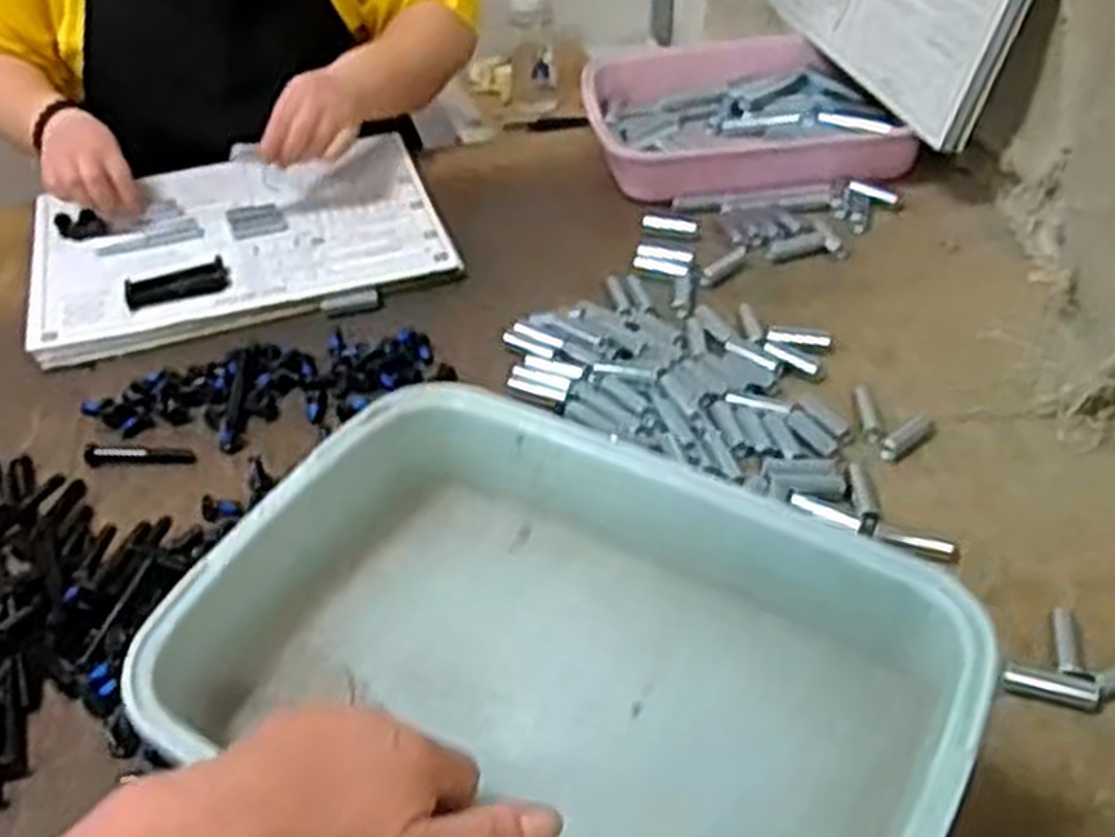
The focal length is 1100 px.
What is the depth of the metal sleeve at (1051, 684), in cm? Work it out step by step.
Edges: (1000, 678), (1102, 699)
Actual size: about 5.9 cm
Size in the image = sqrt((1102 - 1000)^2 + (699 - 678)^2) = 104 px
Depth = focal length * actual size / size in the image = 1100 * 5.9 / 104 = 62.4 cm
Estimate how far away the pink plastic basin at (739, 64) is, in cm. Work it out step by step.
Edges: (604, 161), (912, 131)
Actual size: about 31.7 cm
Size in the image = sqrt((912 - 604)^2 + (161 - 131)^2) = 309 px
Depth = focal length * actual size / size in the image = 1100 * 31.7 / 309 = 112.8 cm
